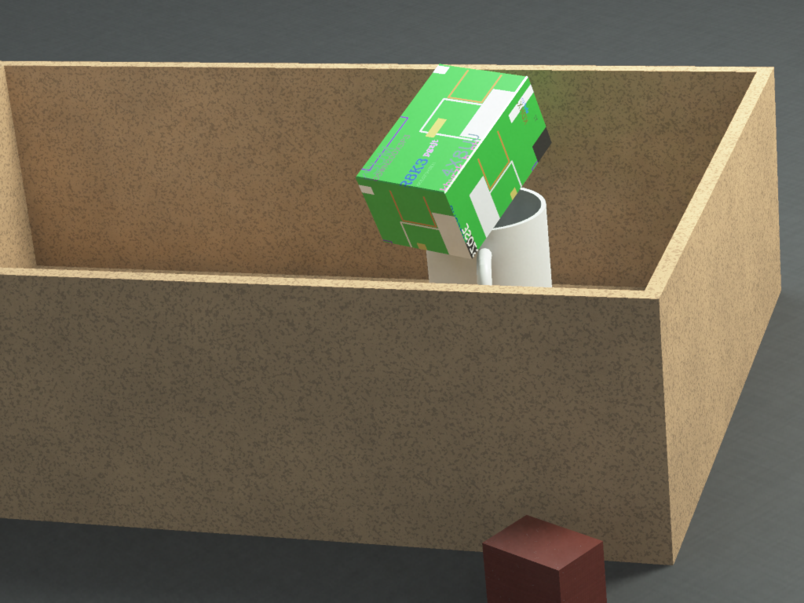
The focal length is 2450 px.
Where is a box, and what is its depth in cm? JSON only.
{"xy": [454, 160], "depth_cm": 163.1}
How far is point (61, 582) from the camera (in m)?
1.475
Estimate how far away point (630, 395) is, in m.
1.390
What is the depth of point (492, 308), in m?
1.394
